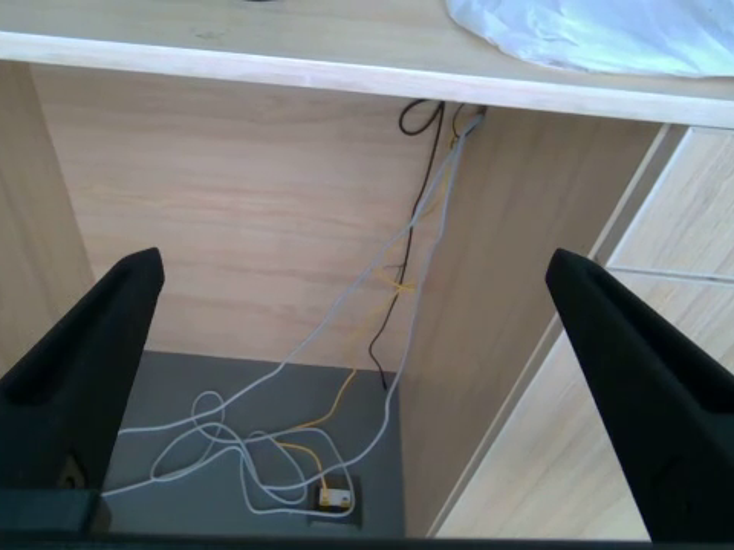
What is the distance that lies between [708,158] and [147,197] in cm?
90.8

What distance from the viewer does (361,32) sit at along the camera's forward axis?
37.8cm

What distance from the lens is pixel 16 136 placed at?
78.7 centimetres

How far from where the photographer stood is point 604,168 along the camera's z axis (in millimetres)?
458

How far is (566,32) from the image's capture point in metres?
0.353

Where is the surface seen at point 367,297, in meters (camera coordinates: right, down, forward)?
(0.002, 0.050, 1.175)

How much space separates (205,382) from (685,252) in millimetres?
1101

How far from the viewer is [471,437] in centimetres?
73.6

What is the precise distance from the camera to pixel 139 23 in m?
0.342

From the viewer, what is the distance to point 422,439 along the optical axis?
1015mm

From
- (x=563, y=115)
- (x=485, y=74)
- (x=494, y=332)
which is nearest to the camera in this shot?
(x=485, y=74)

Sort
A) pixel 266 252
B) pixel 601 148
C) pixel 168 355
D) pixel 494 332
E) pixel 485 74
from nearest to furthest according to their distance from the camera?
pixel 485 74
pixel 601 148
pixel 494 332
pixel 266 252
pixel 168 355

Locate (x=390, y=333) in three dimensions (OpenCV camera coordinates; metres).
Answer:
(0.058, 0.144, 1.255)

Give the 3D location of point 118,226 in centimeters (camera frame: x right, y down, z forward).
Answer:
(-52.1, -10.2, 102.7)

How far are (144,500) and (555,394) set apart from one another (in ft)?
3.002

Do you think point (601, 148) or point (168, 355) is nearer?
point (601, 148)

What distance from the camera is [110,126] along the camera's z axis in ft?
2.874

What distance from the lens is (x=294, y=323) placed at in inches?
48.73

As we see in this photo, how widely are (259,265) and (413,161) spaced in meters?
0.408

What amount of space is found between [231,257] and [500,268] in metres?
0.625

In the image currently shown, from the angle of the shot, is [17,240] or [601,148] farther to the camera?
[17,240]

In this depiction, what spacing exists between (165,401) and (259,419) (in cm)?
23.9
